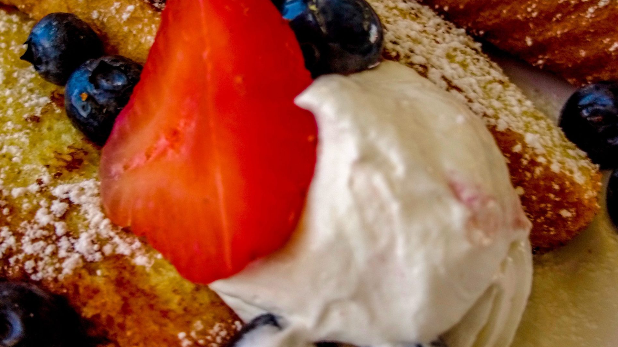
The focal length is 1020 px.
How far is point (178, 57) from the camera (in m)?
0.131
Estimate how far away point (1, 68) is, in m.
0.165
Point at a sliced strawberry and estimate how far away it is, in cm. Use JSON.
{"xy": [213, 131], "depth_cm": 12.6}
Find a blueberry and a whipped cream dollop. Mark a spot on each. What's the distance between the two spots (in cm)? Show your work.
Blueberry: at (334, 29), depth: about 13.8 cm
Whipped cream dollop: at (399, 227), depth: about 12.3 cm
Offset in the image plane: about 2.6 cm
Depth offset = 13.8 - 12.3 = 1.5 cm
Distance = sqrt(offset in the image plane^2 + depth offset^2) = sqrt(2.6^2 + 1.5^2) = 3.0 cm
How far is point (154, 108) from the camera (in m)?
0.133
